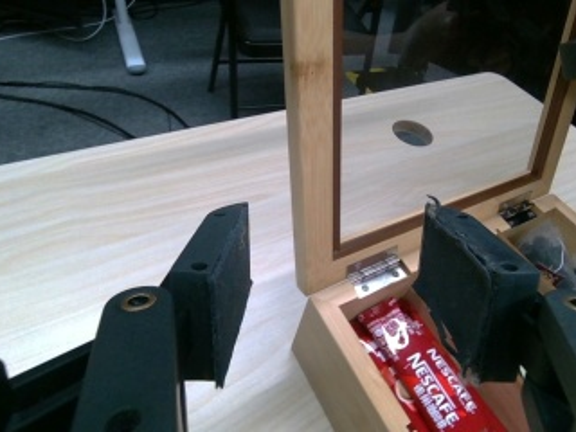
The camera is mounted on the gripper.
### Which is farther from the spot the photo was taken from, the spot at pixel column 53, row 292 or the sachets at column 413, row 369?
the spot at pixel column 53, row 292

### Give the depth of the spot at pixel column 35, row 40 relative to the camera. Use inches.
~62.7 inches

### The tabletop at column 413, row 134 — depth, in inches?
~8.5 inches

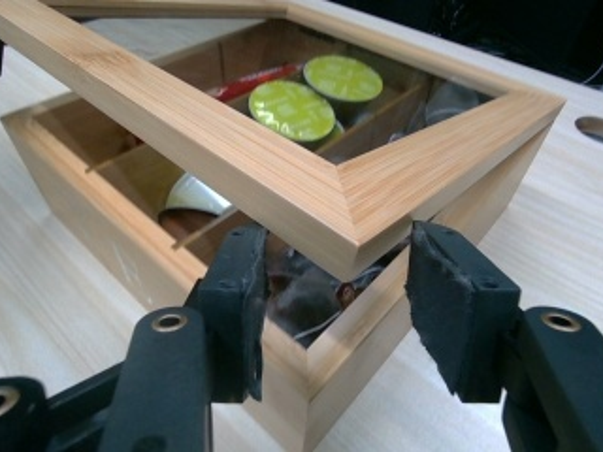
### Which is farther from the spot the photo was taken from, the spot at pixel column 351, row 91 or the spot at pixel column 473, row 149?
the spot at pixel column 351, row 91

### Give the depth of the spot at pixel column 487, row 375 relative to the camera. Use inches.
~2.8 inches

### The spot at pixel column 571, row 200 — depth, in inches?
~12.1 inches

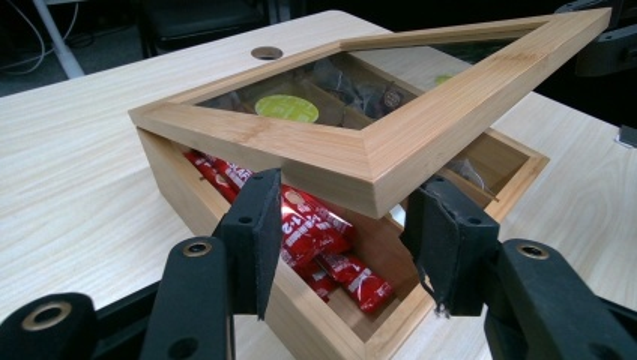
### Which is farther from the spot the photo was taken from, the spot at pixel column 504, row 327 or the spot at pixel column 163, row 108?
the spot at pixel column 163, row 108

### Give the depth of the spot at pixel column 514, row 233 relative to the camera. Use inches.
~11.6 inches

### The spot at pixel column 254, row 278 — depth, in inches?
~2.9 inches

